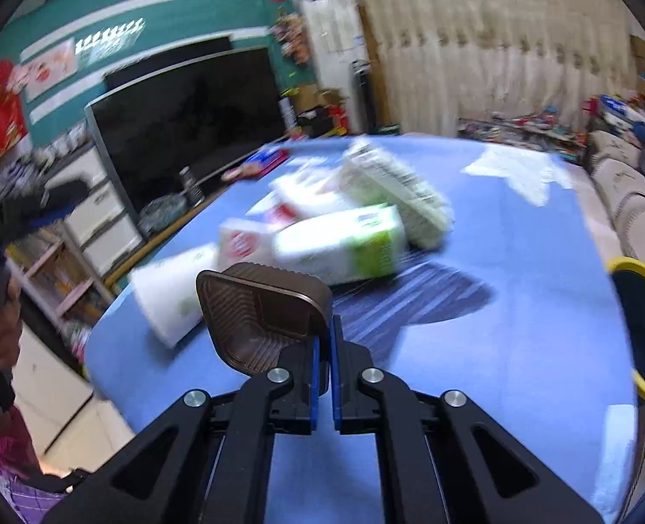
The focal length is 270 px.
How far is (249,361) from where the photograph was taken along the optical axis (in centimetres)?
12.7

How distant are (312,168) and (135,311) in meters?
0.375

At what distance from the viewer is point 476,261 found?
22.0cm

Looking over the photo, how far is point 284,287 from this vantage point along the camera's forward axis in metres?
0.104

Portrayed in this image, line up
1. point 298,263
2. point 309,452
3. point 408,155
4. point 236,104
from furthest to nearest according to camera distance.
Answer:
point 236,104 → point 408,155 → point 298,263 → point 309,452

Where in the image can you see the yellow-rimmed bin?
(639,321)

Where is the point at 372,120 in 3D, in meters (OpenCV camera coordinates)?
(0.484, -1.357, 2.256)

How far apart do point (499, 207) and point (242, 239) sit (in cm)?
29.7

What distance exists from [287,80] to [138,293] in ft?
8.398

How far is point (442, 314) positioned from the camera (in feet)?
0.621

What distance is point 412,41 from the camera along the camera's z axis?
6.050 ft

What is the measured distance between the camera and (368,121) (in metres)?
2.249

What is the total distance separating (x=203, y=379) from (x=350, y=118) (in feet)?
8.634

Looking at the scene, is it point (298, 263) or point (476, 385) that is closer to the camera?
point (476, 385)

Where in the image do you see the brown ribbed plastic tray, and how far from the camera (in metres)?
[257, 316], 0.128 metres

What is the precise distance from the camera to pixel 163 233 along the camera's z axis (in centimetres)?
126.2

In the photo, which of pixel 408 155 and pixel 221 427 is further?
pixel 408 155

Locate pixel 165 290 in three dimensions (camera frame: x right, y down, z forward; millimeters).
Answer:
(-136, 25, 200)

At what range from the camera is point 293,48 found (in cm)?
182.2
